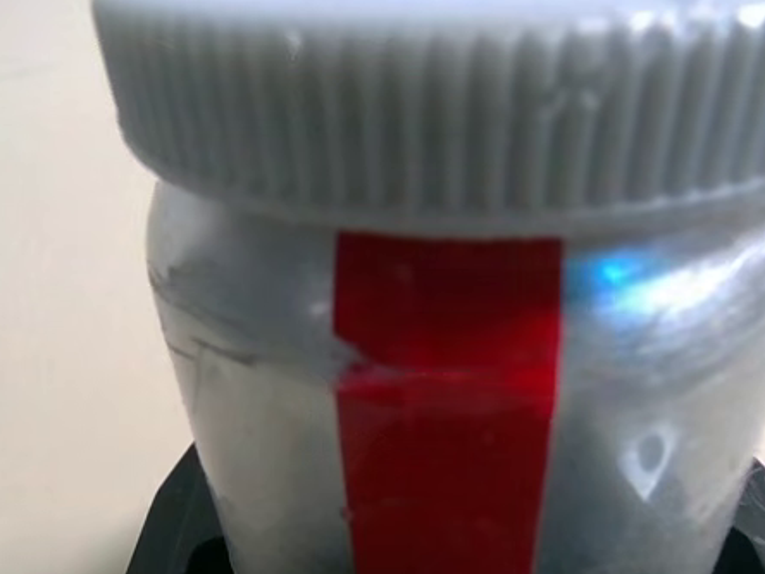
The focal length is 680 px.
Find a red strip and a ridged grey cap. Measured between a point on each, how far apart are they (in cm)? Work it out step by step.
Red strip: pixel (450, 323), depth ≈ 5.1 cm
Ridged grey cap: pixel (500, 81), depth ≈ 4.3 cm
Difference across the image ≈ 1.5 cm
Depth difference = 5.1 - 4.3 = 0.8 cm
Distance = √(difference across the image² + depth difference²) = √(1.5² + 0.8²) = 1.7 cm
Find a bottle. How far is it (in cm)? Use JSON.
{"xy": [485, 228], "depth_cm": 4.9}
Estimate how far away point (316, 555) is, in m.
0.065
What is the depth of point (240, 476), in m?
0.065
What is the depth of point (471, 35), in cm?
4.2
